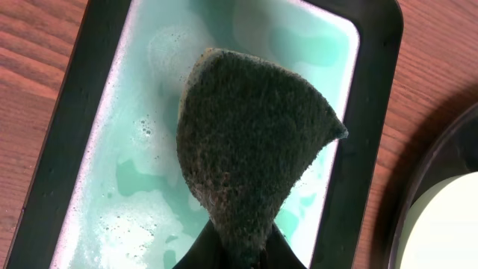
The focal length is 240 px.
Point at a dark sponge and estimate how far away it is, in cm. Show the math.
Location: (259, 122)
Edge pixels: (199, 200), (290, 72)
Size in pixels = √((290 − 199)² + (200 − 72)²) = 157 px
Physical size ≈ 4.9 cm
Distance = focal length × physical size ÷ size in pixels = 240 × 4.9 ÷ 157 = 7.5 cm
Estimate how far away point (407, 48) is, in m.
0.218
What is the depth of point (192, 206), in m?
0.168
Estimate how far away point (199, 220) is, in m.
0.169
